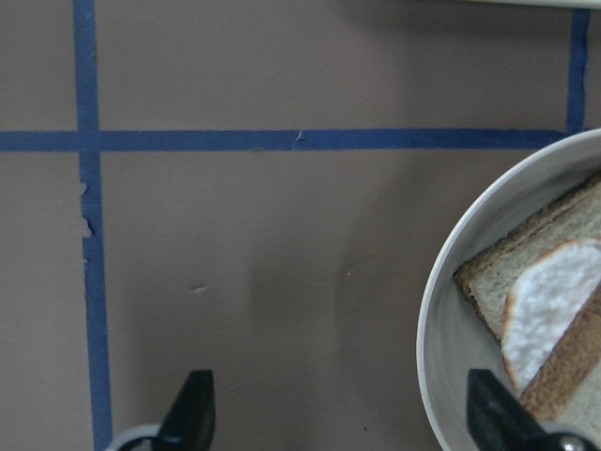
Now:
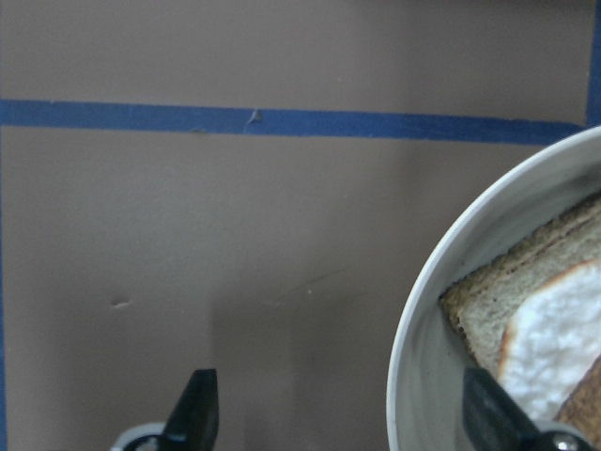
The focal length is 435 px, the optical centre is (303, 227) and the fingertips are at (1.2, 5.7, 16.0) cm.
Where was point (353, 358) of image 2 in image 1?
[387, 326]
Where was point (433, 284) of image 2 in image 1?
[448, 264]
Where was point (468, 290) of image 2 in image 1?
[476, 267]
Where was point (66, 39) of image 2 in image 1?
[149, 81]
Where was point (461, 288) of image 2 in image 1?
[471, 266]
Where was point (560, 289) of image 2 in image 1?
[549, 263]
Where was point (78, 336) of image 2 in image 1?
[164, 316]
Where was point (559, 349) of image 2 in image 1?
[550, 310]
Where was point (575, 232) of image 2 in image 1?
[559, 218]
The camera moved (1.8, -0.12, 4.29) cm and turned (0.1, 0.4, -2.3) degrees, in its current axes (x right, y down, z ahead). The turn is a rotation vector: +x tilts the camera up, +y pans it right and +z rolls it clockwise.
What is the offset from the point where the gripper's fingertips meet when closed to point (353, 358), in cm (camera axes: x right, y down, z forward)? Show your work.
Same point in image 1: (387, 326)
Lens distortion: small
Without the rotation = (387, 326) rotated by (-0.1, -0.4, 2.3) degrees = (380, 330)
Disparity in y = 330 - 358 = -28 px
Pixels from centre = 330 - 227 = 103 px
Depth = (focal length * move down - pixels from centre * move ahead) / disparity = (435 * (-0.12) - 103 * 4.29) / (-28) = (-52.2 - 441.87) / (-28) = -494.07 / (-28) = 17.6 cm
Right of the camera = (x - centre x) * depth / focal length = (353 - 303) * 17.6 / 435 = 2.0 cm
Down from the camera = (y - centre y) * depth / focal length = (358 - 227) * 17.6 / 435 = 5.3 cm
From the fingertips = (right, down, depth) - fingertips = (2.0, 5.3, 17.6) - (1.2, 5.7, 16.0) = (0.8, -0.4, 1.6) cm
Would the fingertips close on that exact spot? no
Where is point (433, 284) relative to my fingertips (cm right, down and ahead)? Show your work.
Same point in image 1: (448, 264)
Lens distortion: small
Without the rotation = (448, 264) rotated by (-0.1, -0.4, 2.3) degrees = (443, 270)
Disparity in y = 270 - 284 = -14 px
Pixels from centre = 270 - 227 = 43 px
Depth = (focal length * move down - pixels from centre * move ahead) / disparity = (435 * (-0.12) - 43 * 4.29) / (-14) = (-52.2 - 184.47) / (-14) = -236.67 / (-14) = 16.9 cm
Right of the camera = (x - centre x) * depth / focal length = (433 - 303) * 16.9 / 435 = 5.1 cm
Down from the camera = (y - centre y) * depth / focal length = (284 - 227) * 16.9 / 435 = 2.2 cm
From the fingertips = (right, down, depth) - fingertips = (5.1, 2.2, 16.9) - (1.2, 5.7, 16.0) = (3.9, -3.5, 0.9) cm
Would the fingertips close on that exact spot? no
